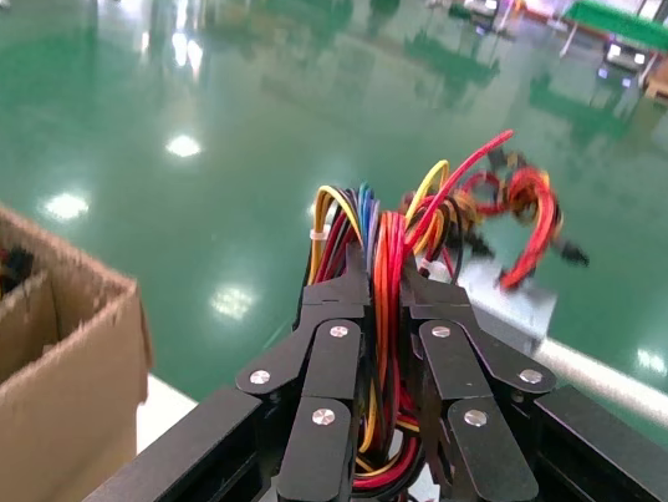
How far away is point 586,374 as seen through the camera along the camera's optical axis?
1.748 ft

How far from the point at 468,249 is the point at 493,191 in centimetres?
8.6

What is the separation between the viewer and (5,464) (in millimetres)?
356

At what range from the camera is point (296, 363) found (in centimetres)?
10.4

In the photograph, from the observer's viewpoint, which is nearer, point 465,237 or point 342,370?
point 342,370

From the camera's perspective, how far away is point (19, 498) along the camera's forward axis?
0.385 m

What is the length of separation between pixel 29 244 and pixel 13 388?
0.158m

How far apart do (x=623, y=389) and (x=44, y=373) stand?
1.676 ft

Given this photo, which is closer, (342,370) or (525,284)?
(342,370)

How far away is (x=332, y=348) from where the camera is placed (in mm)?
107

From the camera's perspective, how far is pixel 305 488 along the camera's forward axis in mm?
74

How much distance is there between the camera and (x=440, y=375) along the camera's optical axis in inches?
3.89

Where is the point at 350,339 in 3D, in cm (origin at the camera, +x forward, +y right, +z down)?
(11.1, 0.3, 1.8)

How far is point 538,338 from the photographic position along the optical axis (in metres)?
0.422

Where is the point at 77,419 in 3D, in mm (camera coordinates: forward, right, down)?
(411, -193, 127)

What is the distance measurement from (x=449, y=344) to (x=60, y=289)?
427 millimetres

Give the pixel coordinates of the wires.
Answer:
(386, 242)
